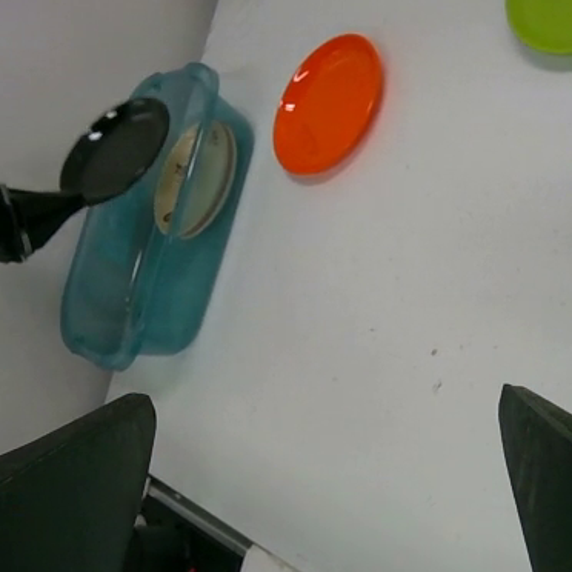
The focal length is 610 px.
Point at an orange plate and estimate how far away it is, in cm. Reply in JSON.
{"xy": [329, 105], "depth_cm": 61.8}
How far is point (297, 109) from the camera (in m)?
0.653
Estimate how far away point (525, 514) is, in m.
0.130
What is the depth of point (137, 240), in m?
0.844
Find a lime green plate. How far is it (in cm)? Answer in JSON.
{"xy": [571, 0], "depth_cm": 44.3}
